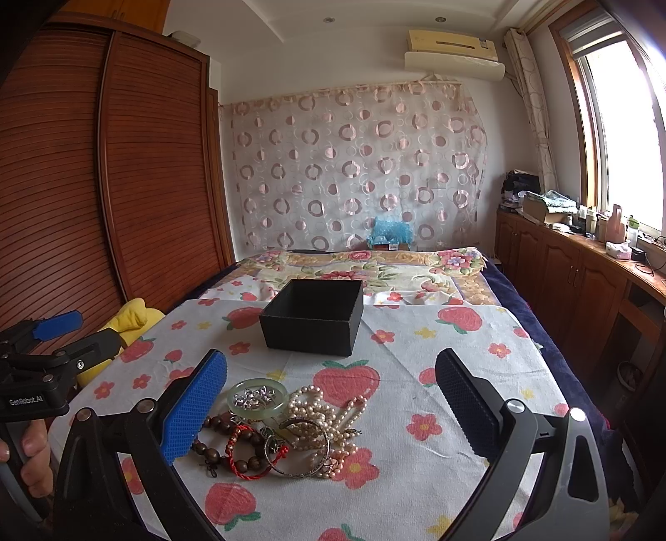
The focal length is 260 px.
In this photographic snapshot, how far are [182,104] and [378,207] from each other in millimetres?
1697

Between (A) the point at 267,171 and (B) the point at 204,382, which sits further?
(A) the point at 267,171

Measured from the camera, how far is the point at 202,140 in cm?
114.9

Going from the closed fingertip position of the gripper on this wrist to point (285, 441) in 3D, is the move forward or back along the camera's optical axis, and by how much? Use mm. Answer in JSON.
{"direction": "forward", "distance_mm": 77}

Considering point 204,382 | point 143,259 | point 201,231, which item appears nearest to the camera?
point 204,382

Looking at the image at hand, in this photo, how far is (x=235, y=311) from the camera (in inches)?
18.69

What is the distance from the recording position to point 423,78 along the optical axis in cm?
157.5

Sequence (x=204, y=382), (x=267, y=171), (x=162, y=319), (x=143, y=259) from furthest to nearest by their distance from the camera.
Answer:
(x=267, y=171), (x=143, y=259), (x=162, y=319), (x=204, y=382)

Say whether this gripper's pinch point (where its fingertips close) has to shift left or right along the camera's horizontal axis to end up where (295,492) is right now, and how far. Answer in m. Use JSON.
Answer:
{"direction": "left", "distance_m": 0.032}

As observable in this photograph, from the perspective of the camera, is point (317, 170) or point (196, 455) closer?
point (196, 455)

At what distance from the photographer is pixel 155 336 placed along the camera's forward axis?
0.398 m

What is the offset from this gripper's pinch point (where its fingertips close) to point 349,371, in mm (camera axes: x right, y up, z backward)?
(21, -77, -179)

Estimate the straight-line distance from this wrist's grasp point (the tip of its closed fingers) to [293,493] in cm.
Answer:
15.3

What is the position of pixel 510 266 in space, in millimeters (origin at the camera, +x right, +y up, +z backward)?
(1431, 115, -1696)

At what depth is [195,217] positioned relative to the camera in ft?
3.926

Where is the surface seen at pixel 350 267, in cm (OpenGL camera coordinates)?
(10.1, 6.9, -140.1)

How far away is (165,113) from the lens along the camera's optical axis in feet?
2.727

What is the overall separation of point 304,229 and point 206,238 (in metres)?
1.101

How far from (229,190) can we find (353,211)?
1214 millimetres

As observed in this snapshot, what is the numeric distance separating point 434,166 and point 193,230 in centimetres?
184.1

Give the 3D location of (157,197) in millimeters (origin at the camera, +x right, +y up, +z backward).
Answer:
(-782, 371, -906)

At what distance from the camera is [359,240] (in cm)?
224.5

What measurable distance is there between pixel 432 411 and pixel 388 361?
97 millimetres

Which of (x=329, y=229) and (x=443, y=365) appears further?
(x=329, y=229)

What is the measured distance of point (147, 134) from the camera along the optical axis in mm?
763

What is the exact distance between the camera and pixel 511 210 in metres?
1.695

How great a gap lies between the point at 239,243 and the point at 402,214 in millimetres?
1581
